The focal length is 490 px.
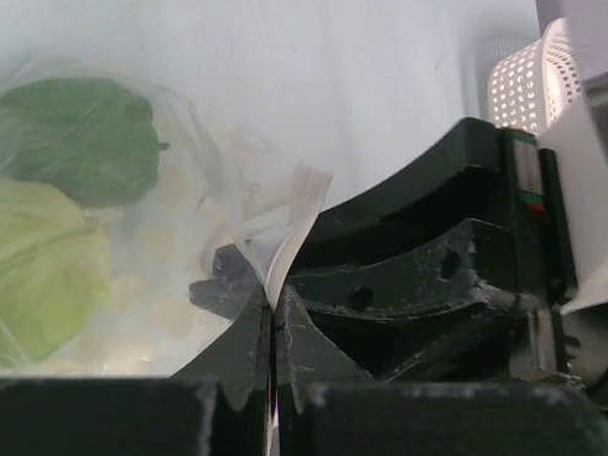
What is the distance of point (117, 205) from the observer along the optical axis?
31.6 cm

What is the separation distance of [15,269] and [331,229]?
0.199m

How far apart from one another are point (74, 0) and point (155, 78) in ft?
0.235

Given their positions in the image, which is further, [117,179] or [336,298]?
[117,179]

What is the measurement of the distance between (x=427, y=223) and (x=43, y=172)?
0.243 meters

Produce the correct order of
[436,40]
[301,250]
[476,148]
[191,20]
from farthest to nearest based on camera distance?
[436,40], [191,20], [301,250], [476,148]

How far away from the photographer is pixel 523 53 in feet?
1.897

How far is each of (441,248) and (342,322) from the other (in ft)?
0.156

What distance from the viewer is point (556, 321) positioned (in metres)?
0.128

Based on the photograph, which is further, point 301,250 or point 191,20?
point 191,20

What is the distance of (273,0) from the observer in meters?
0.427

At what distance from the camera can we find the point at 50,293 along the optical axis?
27.8 centimetres

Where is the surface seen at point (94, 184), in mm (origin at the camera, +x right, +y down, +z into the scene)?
(-136, -29, 308)

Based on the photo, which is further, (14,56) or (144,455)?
(14,56)

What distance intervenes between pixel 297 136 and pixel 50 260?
237 millimetres

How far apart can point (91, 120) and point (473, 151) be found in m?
0.259

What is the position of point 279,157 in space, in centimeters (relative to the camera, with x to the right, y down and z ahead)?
(-2.2, -6.0, 41.8)

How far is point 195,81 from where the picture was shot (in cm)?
37.7

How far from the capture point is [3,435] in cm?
3.1

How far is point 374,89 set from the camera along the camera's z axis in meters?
0.501

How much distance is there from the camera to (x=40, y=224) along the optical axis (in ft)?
0.919

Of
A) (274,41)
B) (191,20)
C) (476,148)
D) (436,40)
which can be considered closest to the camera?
(476,148)

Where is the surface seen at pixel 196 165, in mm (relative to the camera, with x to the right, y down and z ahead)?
(-79, -46, 352)
